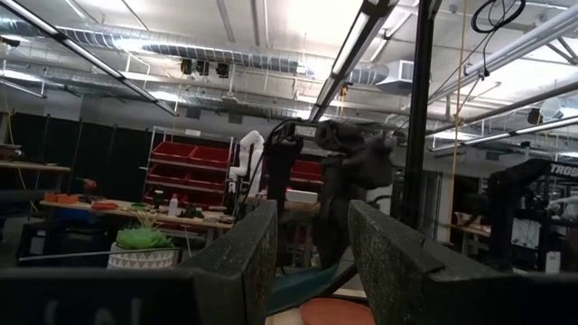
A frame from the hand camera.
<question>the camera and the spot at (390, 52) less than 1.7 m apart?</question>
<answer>no</answer>
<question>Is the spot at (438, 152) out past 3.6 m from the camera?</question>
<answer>yes</answer>
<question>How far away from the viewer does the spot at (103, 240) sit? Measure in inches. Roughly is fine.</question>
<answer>Approximately 101 in.</answer>
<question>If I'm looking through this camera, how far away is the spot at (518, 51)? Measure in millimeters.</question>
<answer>It's about 2485 mm away.</answer>
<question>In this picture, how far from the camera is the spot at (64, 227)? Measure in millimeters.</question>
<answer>2560 mm from the camera.</answer>
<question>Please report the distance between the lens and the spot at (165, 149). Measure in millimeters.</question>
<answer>Approximately 3563 mm.</answer>
